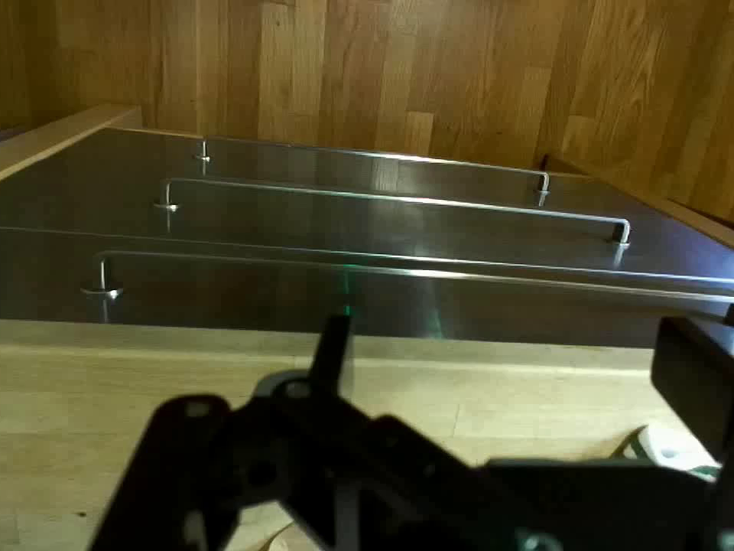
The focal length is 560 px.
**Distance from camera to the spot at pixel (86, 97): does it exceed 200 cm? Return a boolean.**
False

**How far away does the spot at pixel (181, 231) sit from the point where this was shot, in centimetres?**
49.4 cm.

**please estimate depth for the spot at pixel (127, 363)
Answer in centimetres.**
It's roughly 25.9 cm from the lens.

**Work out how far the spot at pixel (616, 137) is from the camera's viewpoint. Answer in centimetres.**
The spot at pixel (616, 137) sits about 118.9 cm away.

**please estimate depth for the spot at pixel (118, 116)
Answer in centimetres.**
I'd estimate 96.0 cm.

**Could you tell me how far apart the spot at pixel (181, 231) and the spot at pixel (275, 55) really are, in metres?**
I'd say 0.679 m.

